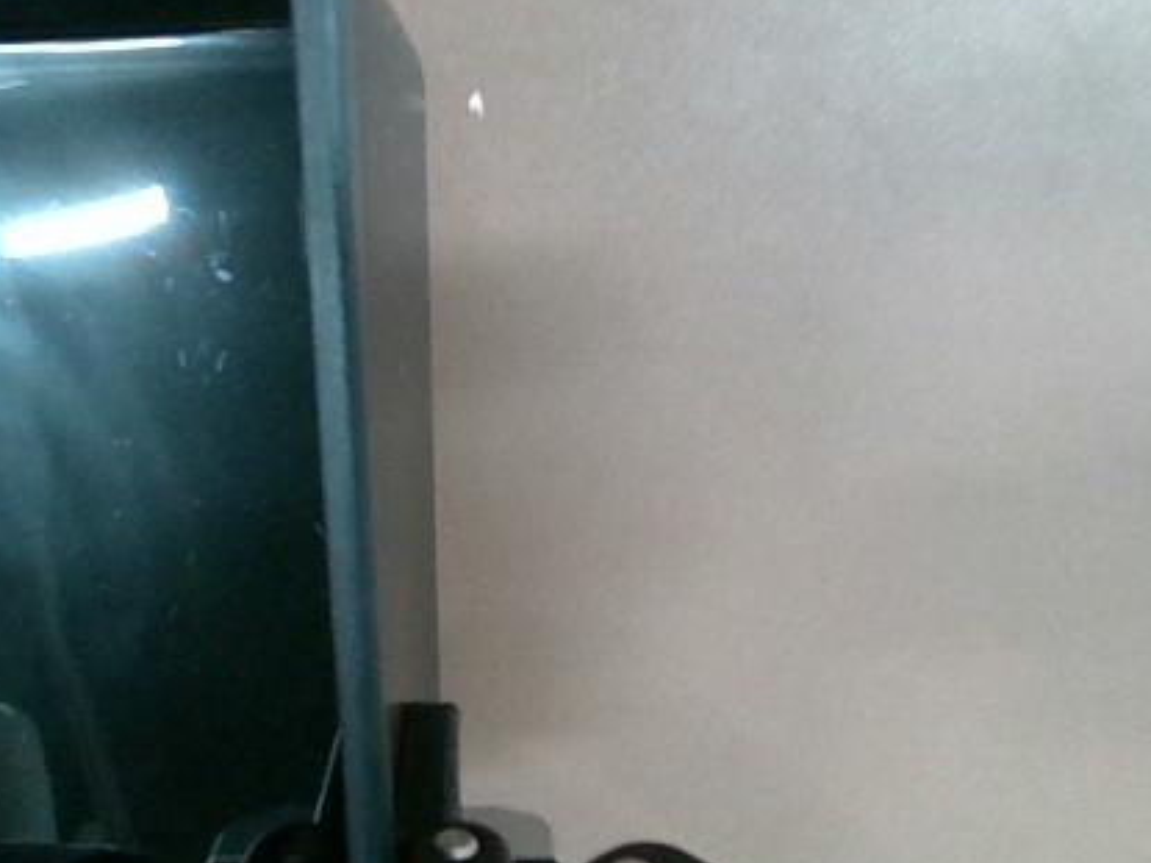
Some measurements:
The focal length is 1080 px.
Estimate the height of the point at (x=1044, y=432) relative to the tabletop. about 0.0 inches
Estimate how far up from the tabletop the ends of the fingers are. about 2.9 inches
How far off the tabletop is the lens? about 8.8 inches
